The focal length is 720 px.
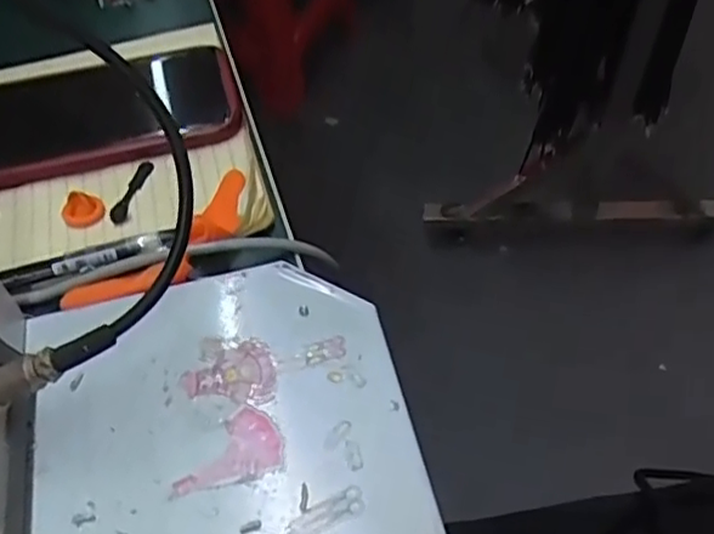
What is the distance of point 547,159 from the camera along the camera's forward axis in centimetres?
104.4

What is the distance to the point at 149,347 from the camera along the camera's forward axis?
309 millimetres

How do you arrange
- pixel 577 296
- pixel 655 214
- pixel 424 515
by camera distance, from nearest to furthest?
pixel 424 515
pixel 655 214
pixel 577 296

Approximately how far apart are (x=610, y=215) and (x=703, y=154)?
172mm

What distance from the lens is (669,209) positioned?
1114 mm

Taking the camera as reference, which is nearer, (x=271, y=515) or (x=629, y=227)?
(x=271, y=515)

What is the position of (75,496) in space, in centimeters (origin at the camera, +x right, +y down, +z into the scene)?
(-10.5, 8.6, 27.1)

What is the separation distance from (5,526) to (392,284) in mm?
1162

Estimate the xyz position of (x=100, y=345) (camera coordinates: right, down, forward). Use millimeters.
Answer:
(-93, 28, 260)

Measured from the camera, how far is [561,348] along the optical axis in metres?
1.363

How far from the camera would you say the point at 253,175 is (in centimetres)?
37.8

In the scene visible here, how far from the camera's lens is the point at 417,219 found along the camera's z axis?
1.297m

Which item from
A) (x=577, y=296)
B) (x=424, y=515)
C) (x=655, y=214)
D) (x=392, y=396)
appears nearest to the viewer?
(x=424, y=515)

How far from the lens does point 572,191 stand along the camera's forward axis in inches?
43.08

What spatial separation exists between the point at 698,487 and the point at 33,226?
1.367 ft

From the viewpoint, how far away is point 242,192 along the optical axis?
362 millimetres

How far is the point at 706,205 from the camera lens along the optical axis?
1.099 m

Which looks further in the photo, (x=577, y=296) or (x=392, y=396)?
(x=577, y=296)

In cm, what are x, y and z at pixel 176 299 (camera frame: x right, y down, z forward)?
(-8.1, 1.4, 32.3)

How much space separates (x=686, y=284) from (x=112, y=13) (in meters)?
1.051

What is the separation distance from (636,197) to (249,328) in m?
0.929

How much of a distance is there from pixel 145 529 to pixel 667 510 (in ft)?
1.016

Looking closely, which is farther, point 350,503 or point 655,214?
point 655,214
